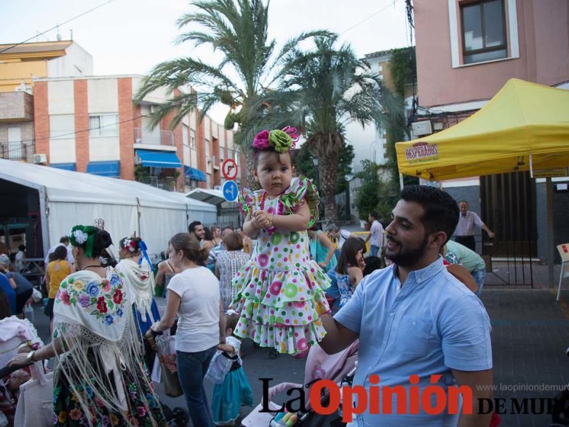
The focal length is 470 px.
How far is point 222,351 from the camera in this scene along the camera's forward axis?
14.3 ft

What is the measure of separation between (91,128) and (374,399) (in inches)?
1316

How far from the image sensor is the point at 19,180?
1018cm

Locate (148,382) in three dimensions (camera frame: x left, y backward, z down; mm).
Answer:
(1012, -3447, 1253)

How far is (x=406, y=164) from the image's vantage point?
747 cm

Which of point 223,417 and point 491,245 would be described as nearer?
point 223,417

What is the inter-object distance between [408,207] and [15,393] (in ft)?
11.6

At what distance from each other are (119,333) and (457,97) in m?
13.1

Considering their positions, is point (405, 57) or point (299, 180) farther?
point (405, 57)

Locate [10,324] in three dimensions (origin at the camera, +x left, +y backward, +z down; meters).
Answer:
(2.24, -3.79, 0.90)

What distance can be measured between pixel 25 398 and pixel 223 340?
1.67 m

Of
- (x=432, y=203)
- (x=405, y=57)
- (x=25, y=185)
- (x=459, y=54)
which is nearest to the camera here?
(x=432, y=203)

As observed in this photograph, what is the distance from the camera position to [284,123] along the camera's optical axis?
14.6 meters

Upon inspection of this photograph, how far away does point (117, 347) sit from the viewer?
10.7ft

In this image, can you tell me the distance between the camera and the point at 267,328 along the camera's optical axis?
225 cm

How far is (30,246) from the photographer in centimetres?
1344

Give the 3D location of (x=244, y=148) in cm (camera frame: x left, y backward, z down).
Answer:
(125, -1468, -204)

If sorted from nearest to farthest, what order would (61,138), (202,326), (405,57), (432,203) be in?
(432,203)
(202,326)
(405,57)
(61,138)

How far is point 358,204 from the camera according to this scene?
25.4 metres

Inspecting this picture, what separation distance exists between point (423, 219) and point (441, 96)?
13.5 meters

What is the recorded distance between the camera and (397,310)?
1892mm

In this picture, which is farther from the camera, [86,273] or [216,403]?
[216,403]

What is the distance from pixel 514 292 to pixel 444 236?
8.74 m
